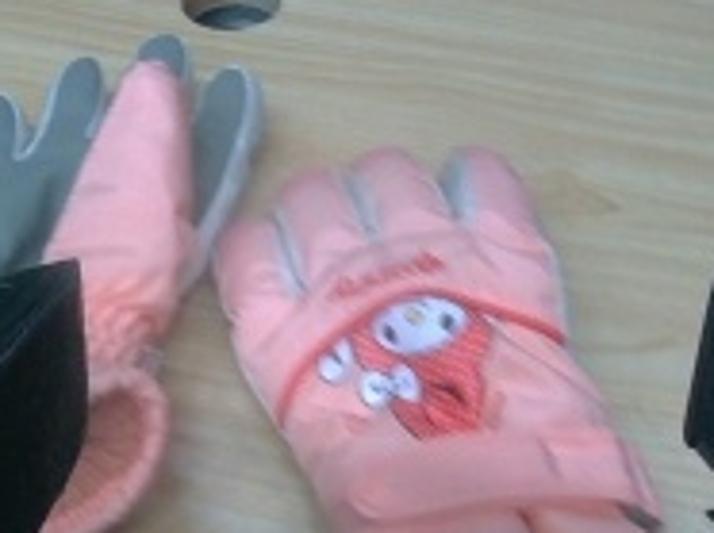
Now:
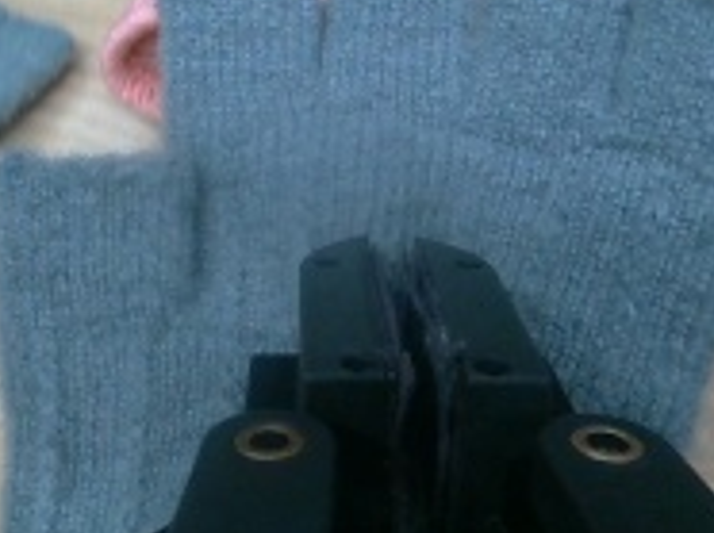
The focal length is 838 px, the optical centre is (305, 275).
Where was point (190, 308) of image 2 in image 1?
out of view
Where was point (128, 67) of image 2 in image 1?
out of view
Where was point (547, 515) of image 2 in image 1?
on the gripper
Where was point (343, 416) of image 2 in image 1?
on the gripper
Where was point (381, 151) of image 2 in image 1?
out of view
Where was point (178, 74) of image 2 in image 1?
out of view
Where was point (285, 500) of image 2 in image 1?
on the gripper
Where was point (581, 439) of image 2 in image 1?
on the gripper
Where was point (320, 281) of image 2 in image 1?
out of view
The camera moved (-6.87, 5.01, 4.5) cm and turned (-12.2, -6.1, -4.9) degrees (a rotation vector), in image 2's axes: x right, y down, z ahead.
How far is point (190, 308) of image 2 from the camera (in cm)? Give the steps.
Same point in image 1: out of view, so can't triangulate
Estimated depth ≈ 13.0 cm
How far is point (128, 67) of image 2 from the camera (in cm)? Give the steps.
Same point in image 1: out of view, so can't triangulate
Estimated depth ≈ 19.0 cm
